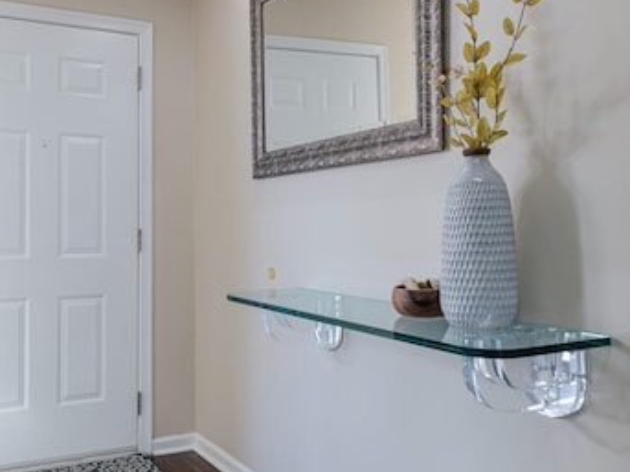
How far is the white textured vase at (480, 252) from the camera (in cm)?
147.3
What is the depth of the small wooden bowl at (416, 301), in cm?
167.1
